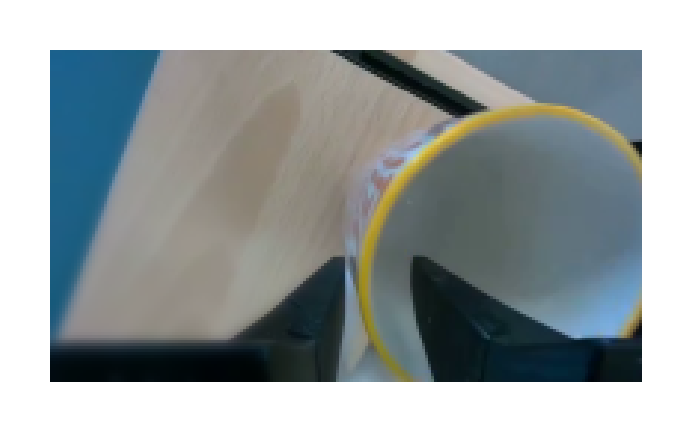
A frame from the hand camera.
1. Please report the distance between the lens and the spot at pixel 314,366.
6.1 cm
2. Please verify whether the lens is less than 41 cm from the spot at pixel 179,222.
Yes
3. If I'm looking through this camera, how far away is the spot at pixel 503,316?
6.5 cm
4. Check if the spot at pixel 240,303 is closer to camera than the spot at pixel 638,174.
No
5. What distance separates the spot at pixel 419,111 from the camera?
18.3 cm
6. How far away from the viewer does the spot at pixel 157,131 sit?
17.1 cm
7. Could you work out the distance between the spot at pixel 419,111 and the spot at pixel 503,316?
14.2 cm
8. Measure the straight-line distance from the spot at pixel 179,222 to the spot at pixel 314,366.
14.7 cm
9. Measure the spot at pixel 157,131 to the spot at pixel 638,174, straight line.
20.2 cm
